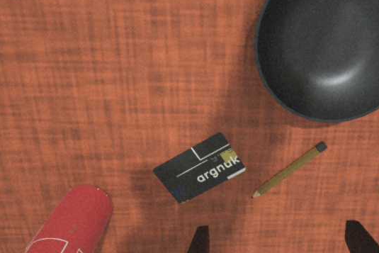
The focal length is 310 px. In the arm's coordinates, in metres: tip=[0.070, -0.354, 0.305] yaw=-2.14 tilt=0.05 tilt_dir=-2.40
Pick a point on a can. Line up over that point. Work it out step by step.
Can: pixel (64, 239)
Going straight down, the gripper lands at: (233, 57)
Gap right in the picture ≈ -0.152 m
Gap up in the picture ≈ -0.132 m
Picture right, in the arm's axes = (cos(yaw), sin(yaw)) = (cos(-2.14), sin(-2.14)) = (-0.539, -0.842)
Picture up, in the arm's axes = (-sin(yaw), cos(yaw)) = (0.842, -0.539)
Move = gap right × picture right + gap up × picture up = -0.152 × (-0.539, -0.842) + (-0.132) × (0.842, -0.539) = (-0.029, 0.199) m
Goal = tip + move = (0.070, -0.354) + (-0.029, 0.199) = (0.041, -0.155) m
Length of the move = √((-0.029)² + 0.199²) = 0.201 m
Lined up before moving (within 0.02 m)? 0.201 ≥ 0.02, so no
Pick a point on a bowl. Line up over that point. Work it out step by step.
Bowl: pixel (341, 33)
Going straight down, the gripper lands at: (233, 57)
Gap right in the picture ≈ 0.101 m
Gap up in the picture ≈ 0.017 m
Picture right, in the arm's axes = (cos(yaw), sin(yaw)) = (cos(-2.14), sin(-2.14)) = (-0.539, -0.842)
Picture up, in the arm's axes = (-sin(yaw), cos(yaw)) = (0.842, -0.539)
Move = gap right × picture right + gap up × picture up = 0.101 × (-0.539, -0.842) + 0.017 × (0.842, -0.539) = (-0.040, -0.094) m
Goal = tip + move = (0.070, -0.354) + (-0.040, -0.094) = (0.030, -0.448) m
Length of the move = √((-0.040)² + (-0.094)²) = 0.102 m
Lined up before moving (within 0.02 m)? 0.102 ≥ 0.02, so no
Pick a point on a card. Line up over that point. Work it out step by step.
Card: pixel (200, 168)
Going straight down, the gripper lands at: (233, 57)
Gap right in the picture ≈ -0.041 m
Gap up in the picture ≈ -0.120 m
Picture right, in the arm's axes = (cos(yaw), sin(yaw)) = (cos(-2.14), sin(-2.14)) = (-0.539, -0.842)
Picture up, in the arm's axes = (-sin(yaw), cos(yaw)) = (0.842, -0.539)
Move = gap right × picture right + gap up × picture up = -0.041 × (-0.539, -0.842) + (-0.120) × (0.842, -0.539) = (-0.079, 0.099) m
Goal = tip + move = (0.070, -0.354) + (-0.079, 0.099) = (-0.009, -0.255) m
Length of the move = √((-0.079)² + 0.099²) = 0.127 m
Lined up before moving (within 0.02 m)? 0.127 ≥ 0.02, so no
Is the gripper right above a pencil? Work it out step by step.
Pencil: pixel (290, 168)
Going straight down, the gripper lands at: (233, 57)
Gap right in the picture ≈ 0.056 m
Gap up in the picture ≈ -0.122 m
Picture right, in the arm's axes = (cos(yaw), sin(yaw)) = (cos(-2.14), sin(-2.14)) = (-0.539, -0.842)
Picture up, in the arm's axes = (-sin(yaw), cos(yaw)) = (0.842, -0.539)
Move = gap right × picture right + gap up × picture up = 0.056 × (-0.539, -0.842) + (-0.122) × (0.842, -0.539) = (-0.133, 0.019) m
Goal = tip + move = (0.070, -0.354) + (-0.133, 0.019) = (-0.063, -0.335) m
Length of the move = √((-0.133)² + 0.019²) = 0.134 m
Lined up (within 0.02 m)? 0.134 ≥ 0.02, so no
